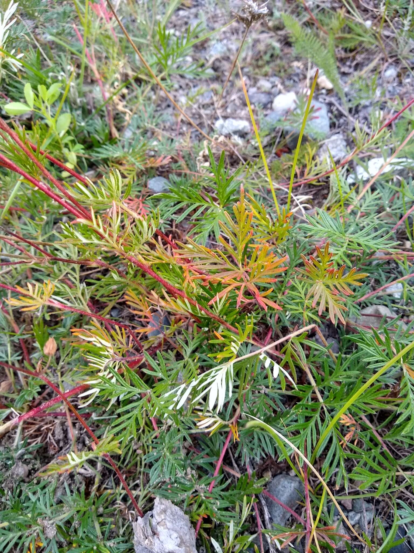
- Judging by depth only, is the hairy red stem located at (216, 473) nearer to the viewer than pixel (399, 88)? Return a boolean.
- True
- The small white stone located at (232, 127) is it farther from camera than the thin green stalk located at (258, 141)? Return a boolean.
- True
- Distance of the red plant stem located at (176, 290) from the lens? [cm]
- About 31.6 centimeters
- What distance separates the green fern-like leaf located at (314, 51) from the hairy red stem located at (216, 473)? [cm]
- About 38.4 centimeters
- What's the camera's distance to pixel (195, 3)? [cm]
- About 56.4 centimeters
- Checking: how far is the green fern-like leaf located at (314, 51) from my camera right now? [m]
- About 0.445 meters
